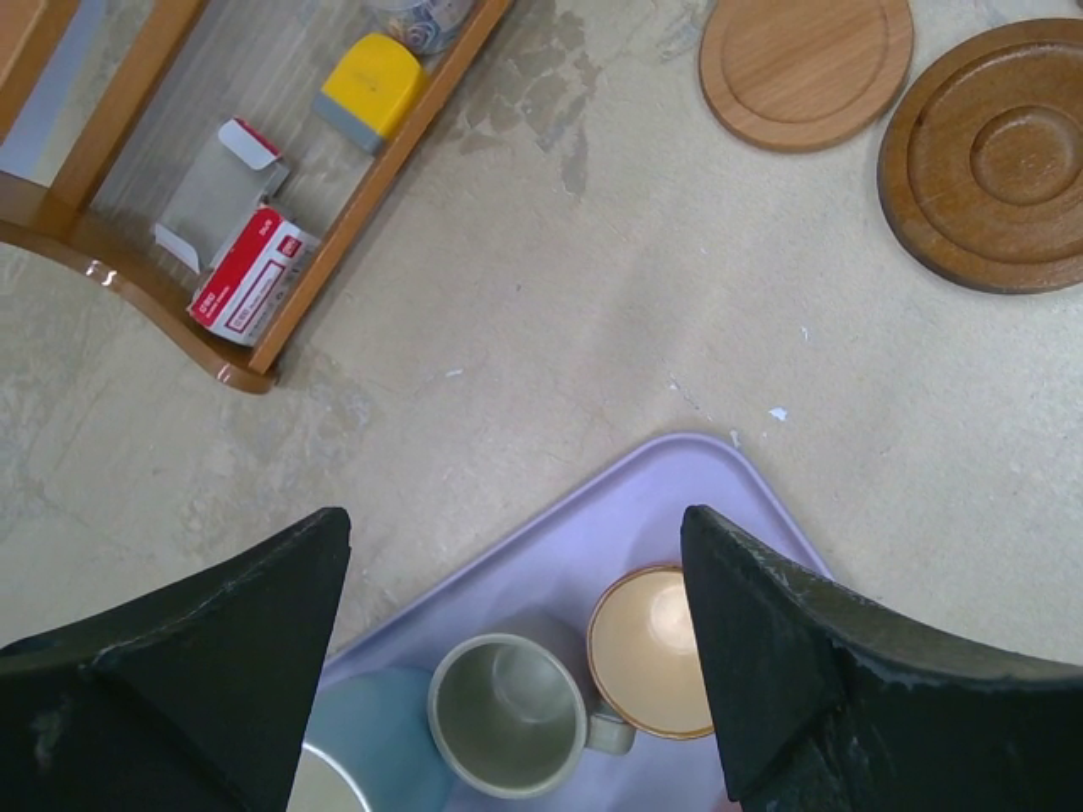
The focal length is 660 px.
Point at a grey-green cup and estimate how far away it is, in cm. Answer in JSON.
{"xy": [516, 709], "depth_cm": 30.8}
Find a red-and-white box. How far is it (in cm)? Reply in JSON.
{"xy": [258, 271], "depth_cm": 32.4}
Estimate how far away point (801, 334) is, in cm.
29.2
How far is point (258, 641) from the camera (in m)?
0.099
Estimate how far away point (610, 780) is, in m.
0.304
